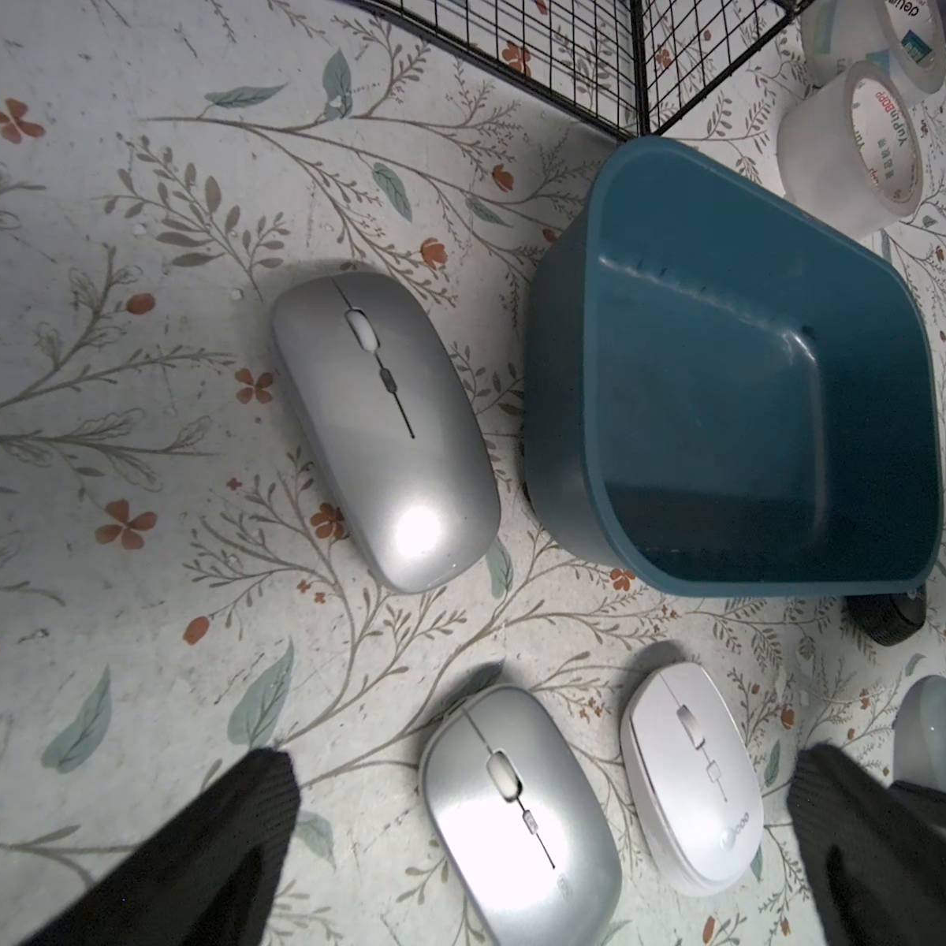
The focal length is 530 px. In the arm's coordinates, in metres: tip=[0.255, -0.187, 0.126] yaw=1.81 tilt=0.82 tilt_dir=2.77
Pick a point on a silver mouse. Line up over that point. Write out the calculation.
Silver mouse: pixel (518, 819)
Where the gripper would land: (369, 671)
Offset right in the image ≈ 0.048 m
Offset up in the image ≈ -0.049 m
Image right, in the arm's axes = (cos(yaw), sin(yaw)) = (cos(1.81), sin(1.81)) = (-0.237, 0.972)
Image up, in the arm's axes = (-sin(yaw), cos(yaw)) = (-0.972, -0.237)
Move = offset right * image right + offset up * image up = 0.048 * (-0.237, 0.972) + (-0.049) * (-0.972, -0.237) = (0.036, 0.058) m
Target = tip + move = (0.255, -0.187) + (0.036, 0.058) = (0.291, -0.129) m
Length of the move = sqrt(0.036^2 + 0.058^2) = 0.068 m
Lined up before moving (within 0.02 m)? 0.068 >= 0.02, so no
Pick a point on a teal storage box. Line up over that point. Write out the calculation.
Teal storage box: pixel (740, 368)
Where the gripper would land: (369, 671)
Offset right in the image ≈ 0.201 m
Offset up in the image ≈ 0.141 m
Image right, in the arm's axes = (cos(yaw), sin(yaw)) = (cos(1.81), sin(1.81)) = (-0.237, 0.972)
Image up, in the arm's axes = (-sin(yaw), cos(yaw)) = (-0.972, -0.237)
Move = offset right * image right + offset up * image up = 0.201 * (-0.237, 0.972) + 0.141 * (-0.972, -0.237) = (-0.185, 0.162) m
Target = tip + move = (0.255, -0.187) + (-0.185, 0.162) = (0.070, -0.025) m
Length of the move = sqrt((-0.185)^2 + 0.162^2) = 0.246 m
Lined up before moving (within 0.02 m)? 0.246 >= 0.02, so no
